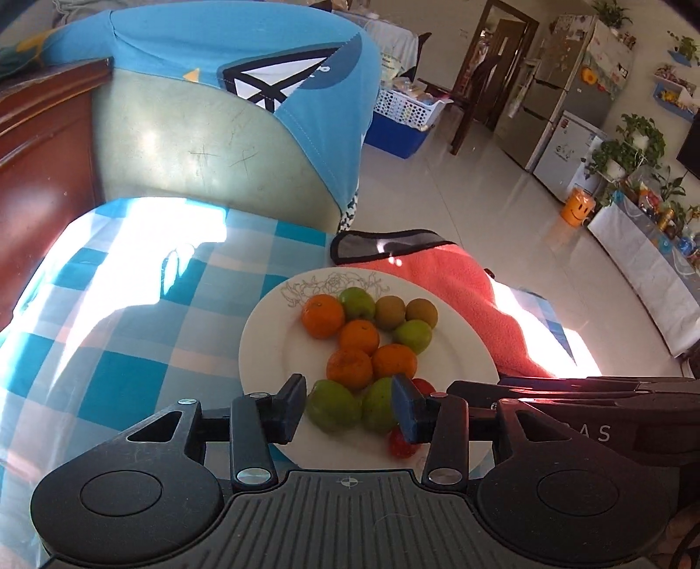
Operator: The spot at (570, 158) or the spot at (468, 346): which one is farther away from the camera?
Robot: the spot at (570, 158)
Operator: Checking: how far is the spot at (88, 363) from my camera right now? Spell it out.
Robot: eighteen centimetres
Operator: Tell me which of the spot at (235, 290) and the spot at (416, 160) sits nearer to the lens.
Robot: the spot at (235, 290)
